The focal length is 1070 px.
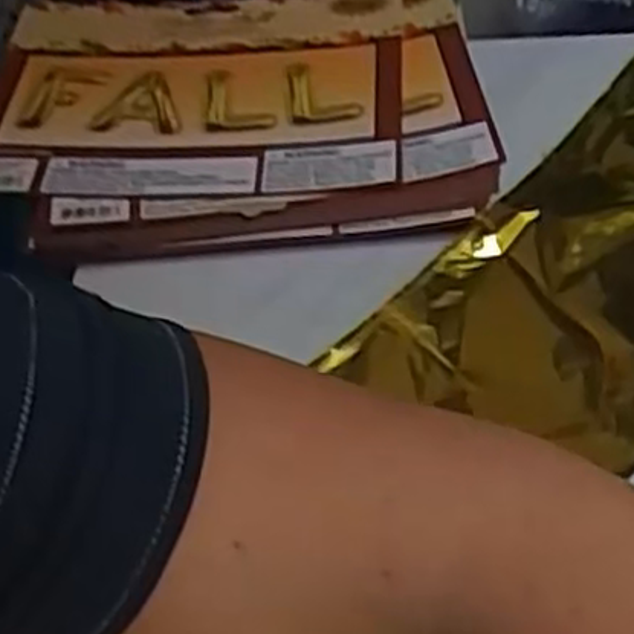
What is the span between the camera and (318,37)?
539mm

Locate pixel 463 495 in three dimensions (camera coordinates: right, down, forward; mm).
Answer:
(28, 35, 204)

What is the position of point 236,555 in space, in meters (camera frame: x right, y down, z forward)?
(-0.015, 0.044, 0.197)

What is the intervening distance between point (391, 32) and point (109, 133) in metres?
0.148

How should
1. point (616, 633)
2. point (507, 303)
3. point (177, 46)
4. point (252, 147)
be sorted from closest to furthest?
point (616, 633) → point (507, 303) → point (252, 147) → point (177, 46)

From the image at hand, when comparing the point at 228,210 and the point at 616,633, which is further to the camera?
the point at 228,210

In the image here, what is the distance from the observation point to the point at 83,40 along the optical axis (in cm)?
54.4

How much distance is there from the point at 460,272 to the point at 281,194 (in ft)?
0.270

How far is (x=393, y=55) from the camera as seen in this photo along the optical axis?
0.518m

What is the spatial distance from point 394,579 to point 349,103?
33.4 cm

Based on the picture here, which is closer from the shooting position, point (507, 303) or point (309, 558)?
point (309, 558)

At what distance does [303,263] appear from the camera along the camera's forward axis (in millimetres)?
452

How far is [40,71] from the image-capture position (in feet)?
1.728

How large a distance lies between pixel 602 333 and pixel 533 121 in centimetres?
19.2

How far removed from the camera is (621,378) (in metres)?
0.399

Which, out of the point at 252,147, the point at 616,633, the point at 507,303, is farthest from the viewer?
the point at 252,147

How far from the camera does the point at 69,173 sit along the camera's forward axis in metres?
0.471

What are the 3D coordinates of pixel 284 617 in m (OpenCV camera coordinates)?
(-0.006, 0.058, 0.201)

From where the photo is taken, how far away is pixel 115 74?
0.525 m

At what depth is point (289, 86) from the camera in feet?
1.668

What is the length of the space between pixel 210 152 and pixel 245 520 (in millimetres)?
303

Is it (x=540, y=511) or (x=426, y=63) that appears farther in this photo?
(x=426, y=63)
